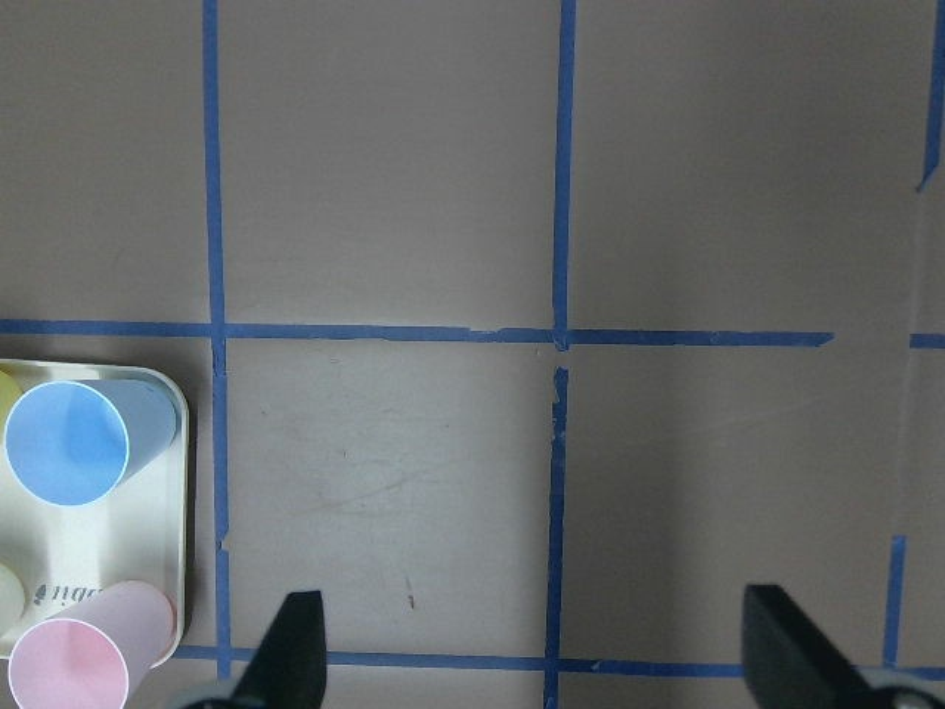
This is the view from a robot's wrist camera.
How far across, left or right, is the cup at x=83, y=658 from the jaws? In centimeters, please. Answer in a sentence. I need to move sideways to line up with the cup at x=83, y=658, and the move is 28.3 centimeters left.
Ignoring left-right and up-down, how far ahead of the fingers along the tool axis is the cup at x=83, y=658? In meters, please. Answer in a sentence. The gripper's remaining advance to be level with the cup at x=83, y=658 is 0.284 meters.
